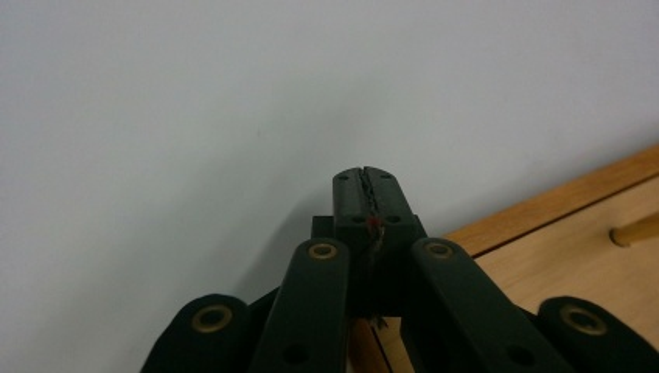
Measure the straight-line distance from point (529, 167) to point (546, 243).
[A] 2.0 cm
[B] 4.3 cm
B
Which is nearer to us in this shot, point (237, 24) or point (529, 167)?
[A] point (529, 167)
[B] point (237, 24)
A
Using depth, how far is point (78, 146) from point (122, 115), in centimeters?
2.1 cm
